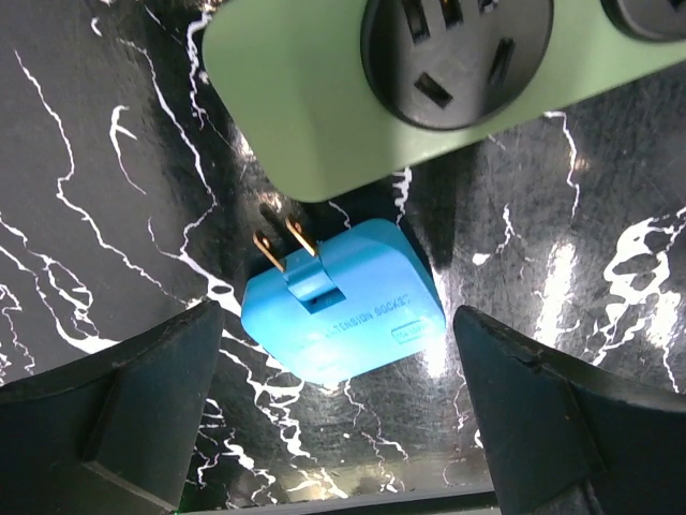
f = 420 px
### If a robot cleared objects in order of distance from the camera, farthest first, would the blue plug be cleared before the green power strip? Format: JSON
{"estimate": "yes"}

### If you set aside whichever of the green power strip and the blue plug is farther from the camera, is the blue plug what remains? Format: JSON
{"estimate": "no"}

